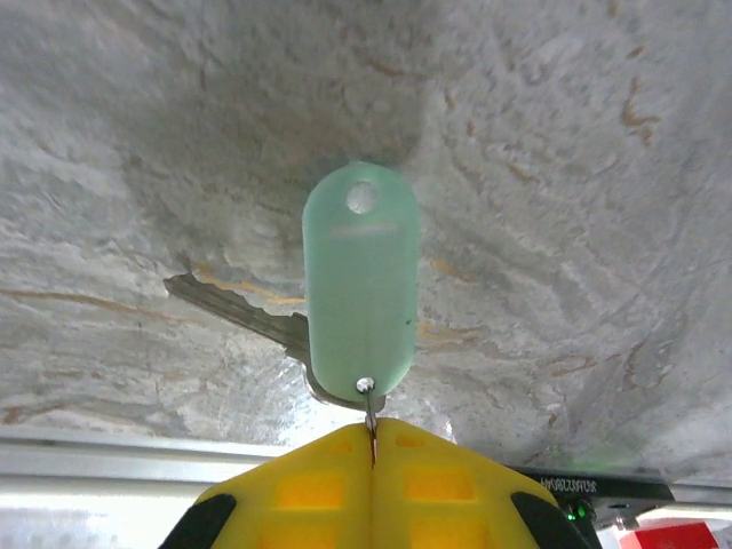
If a cursor that belongs on the keys at [360, 285] sat on the silver key blade instead, which way would it be off, right or left? -> Left.
If a cursor moved straight across the picture from right to left, would it pass the silver key blade before the keys at [360, 285]? -> No.
